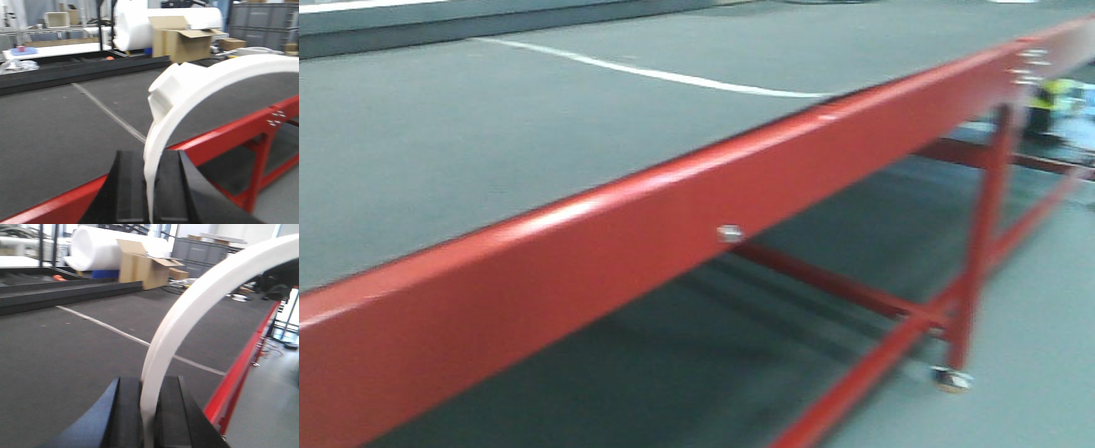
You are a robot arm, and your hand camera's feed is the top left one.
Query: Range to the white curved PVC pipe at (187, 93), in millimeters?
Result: ~117 millimeters
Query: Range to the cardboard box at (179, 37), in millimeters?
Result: ~1700 millimeters
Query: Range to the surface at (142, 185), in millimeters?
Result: ~93 millimeters
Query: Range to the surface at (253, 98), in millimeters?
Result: ~1122 millimeters
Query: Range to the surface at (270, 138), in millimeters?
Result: ~883 millimeters
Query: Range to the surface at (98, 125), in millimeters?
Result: ~905 millimeters
